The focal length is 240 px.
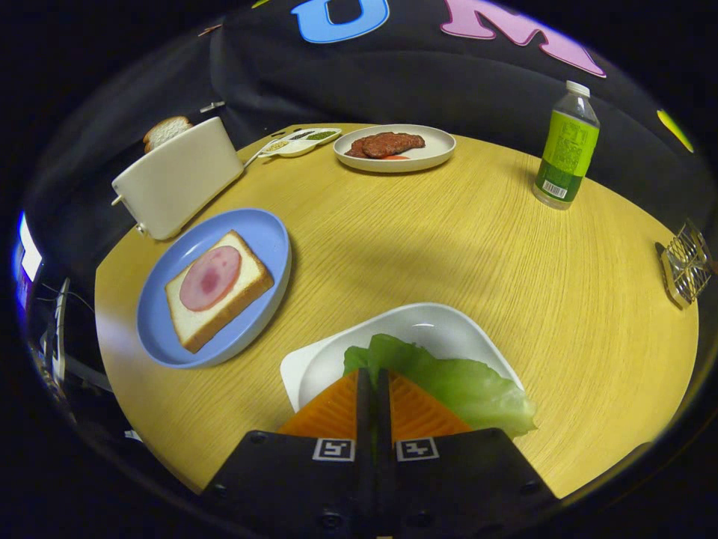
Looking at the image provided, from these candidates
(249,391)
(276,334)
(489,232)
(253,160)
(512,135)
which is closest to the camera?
(249,391)

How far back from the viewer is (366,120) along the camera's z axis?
1.868ft

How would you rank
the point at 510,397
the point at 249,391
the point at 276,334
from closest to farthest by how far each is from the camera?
the point at 510,397 → the point at 249,391 → the point at 276,334

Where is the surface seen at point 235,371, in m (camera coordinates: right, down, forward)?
(-0.103, 0.094, 0.166)

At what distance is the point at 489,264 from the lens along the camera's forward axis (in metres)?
0.195

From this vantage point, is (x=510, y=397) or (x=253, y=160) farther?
(x=253, y=160)

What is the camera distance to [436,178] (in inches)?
12.00

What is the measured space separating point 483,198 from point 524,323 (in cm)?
18.7

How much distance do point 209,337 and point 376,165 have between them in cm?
30.5

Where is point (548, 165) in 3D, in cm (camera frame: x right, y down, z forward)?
(22.5, -15.1, 20.4)

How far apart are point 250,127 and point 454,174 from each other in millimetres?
972

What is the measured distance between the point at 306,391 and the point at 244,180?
0.437m

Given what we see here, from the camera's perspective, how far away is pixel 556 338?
135mm

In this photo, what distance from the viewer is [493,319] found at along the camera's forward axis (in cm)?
16.0

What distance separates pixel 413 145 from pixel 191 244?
0.385 m

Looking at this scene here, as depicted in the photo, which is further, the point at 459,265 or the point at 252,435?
the point at 459,265

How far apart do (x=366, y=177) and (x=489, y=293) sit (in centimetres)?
25.1

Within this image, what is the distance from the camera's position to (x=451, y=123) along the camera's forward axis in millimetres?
445

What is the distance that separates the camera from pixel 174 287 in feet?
0.698

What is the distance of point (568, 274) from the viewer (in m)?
0.170

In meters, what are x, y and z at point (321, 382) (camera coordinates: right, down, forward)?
(-0.027, 0.088, 0.150)

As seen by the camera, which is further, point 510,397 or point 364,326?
point 364,326

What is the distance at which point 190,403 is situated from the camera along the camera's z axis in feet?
0.485
